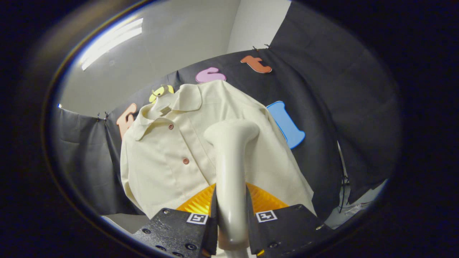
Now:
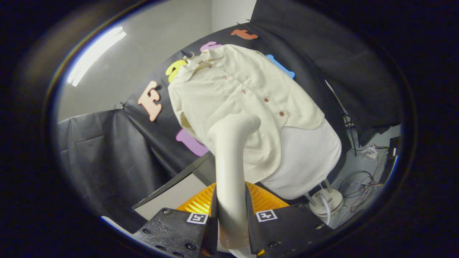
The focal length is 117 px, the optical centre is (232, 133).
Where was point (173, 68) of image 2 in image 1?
[158, 95]
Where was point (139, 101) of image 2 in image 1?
[117, 121]
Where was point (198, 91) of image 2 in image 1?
[143, 167]
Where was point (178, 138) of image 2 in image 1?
hidden
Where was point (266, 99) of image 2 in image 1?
hidden
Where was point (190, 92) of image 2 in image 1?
[136, 161]
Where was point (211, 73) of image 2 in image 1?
[166, 141]
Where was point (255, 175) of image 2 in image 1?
out of view
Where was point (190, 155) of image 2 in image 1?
hidden
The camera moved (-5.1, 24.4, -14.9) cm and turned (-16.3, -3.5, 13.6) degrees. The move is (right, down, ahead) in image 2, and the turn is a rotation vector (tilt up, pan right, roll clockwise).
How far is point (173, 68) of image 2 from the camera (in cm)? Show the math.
In image 1: (158, 95)
Lens distortion: too large to triangulate
Depth by eye ≈ 73.6 cm
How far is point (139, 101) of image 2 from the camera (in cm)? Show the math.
In image 1: (117, 121)
Lens distortion: too large to triangulate
Depth by eye ≈ 75.7 cm
